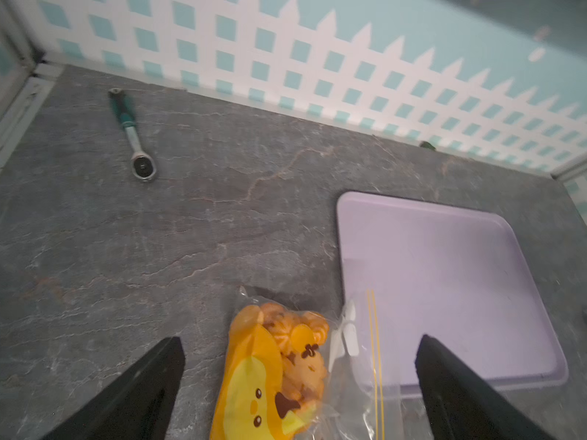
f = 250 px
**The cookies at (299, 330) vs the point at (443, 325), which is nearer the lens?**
the cookies at (299, 330)

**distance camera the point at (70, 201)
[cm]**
29.8 cm

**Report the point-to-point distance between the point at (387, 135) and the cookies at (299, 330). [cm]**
46.0 cm

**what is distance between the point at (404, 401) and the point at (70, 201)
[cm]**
46.9 cm

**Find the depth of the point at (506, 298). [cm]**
42.1 cm

